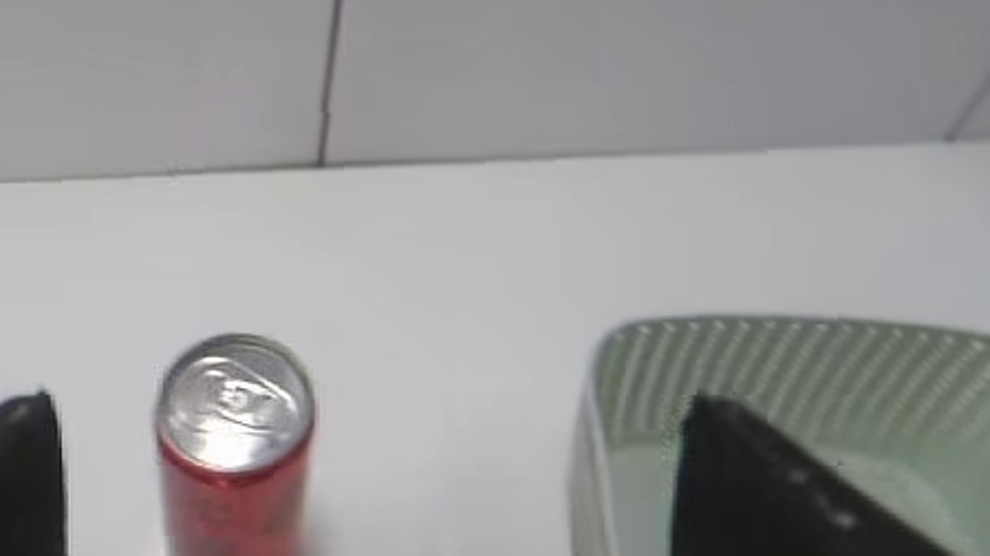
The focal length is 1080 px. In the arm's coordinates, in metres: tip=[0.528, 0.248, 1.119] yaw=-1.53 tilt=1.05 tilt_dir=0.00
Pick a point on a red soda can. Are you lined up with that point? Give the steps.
Red soda can: at (237, 479)
Spot straight below the gripper: below the image
Gap right in the image ≈ -0.024 m
Gap up in the image ≈ 0.103 m
Image right, in the arm's axes = (cos(yaw), sin(yaw)) = (cos(-1.53), sin(-1.53)) = (0.041, -0.999)
Image up, in the arm's axes = (-sin(yaw), cos(yaw)) = (0.999, 0.041)
Move = gap right · image right + gap up · image up = -0.024 · (0.041, -0.999) + 0.103 · (0.999, 0.041) = (0.102, 0.028) m
Target = tip + move = (0.528, 0.248) + (0.102, 0.028) = (0.630, 0.276) m
Distance to move = √(0.102² + 0.028²) = 0.106 m
Lined up (within 0.02 m)? 0.106 ≥ 0.02, so no
